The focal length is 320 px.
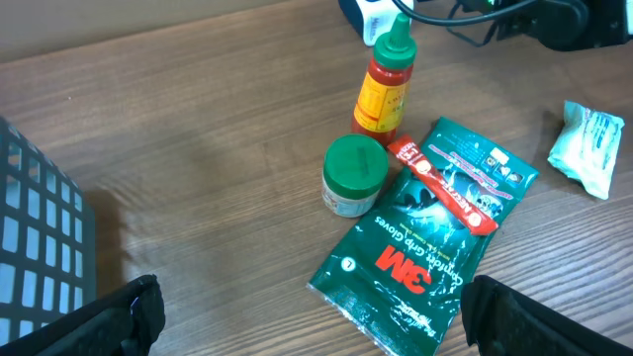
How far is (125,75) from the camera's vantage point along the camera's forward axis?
492 mm

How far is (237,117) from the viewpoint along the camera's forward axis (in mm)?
455

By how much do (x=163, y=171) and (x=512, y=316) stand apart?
1.387 feet

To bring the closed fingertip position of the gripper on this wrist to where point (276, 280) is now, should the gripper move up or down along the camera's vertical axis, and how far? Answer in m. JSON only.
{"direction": "down", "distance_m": 0.079}

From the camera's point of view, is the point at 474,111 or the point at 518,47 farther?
the point at 518,47

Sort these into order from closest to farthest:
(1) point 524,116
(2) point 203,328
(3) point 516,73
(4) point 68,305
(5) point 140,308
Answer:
(5) point 140,308 < (4) point 68,305 < (2) point 203,328 < (1) point 524,116 < (3) point 516,73

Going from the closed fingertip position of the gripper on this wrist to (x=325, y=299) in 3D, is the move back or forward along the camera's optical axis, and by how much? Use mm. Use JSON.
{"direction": "forward", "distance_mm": 248}

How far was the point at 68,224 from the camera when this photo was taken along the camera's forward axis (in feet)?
1.02

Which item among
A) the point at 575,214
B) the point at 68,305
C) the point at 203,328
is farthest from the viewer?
the point at 575,214

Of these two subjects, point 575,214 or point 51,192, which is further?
point 575,214

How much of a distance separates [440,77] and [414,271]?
0.30 m

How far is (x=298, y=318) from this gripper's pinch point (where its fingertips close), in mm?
268

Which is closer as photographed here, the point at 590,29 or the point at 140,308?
the point at 140,308

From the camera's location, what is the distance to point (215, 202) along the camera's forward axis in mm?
397

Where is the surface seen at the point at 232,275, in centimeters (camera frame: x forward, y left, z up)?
(35.7, 9.4, -10.8)

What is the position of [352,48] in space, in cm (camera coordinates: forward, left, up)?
(51.7, -5.7, 21.0)

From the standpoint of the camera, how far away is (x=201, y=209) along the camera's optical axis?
393mm

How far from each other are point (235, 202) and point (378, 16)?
34.3cm

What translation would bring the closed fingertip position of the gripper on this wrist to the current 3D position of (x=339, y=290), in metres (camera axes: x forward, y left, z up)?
(0.243, -0.024, -0.084)

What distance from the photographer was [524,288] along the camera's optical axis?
0.35 metres

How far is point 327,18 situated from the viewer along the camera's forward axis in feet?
1.81

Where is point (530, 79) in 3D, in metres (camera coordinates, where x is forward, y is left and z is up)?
(0.489, -0.328, 0.153)

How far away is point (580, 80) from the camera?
488 millimetres

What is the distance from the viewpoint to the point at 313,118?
1.491 ft

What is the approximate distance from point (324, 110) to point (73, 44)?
433 mm

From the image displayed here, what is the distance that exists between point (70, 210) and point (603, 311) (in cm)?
56.8

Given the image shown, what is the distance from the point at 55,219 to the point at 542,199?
53.3cm
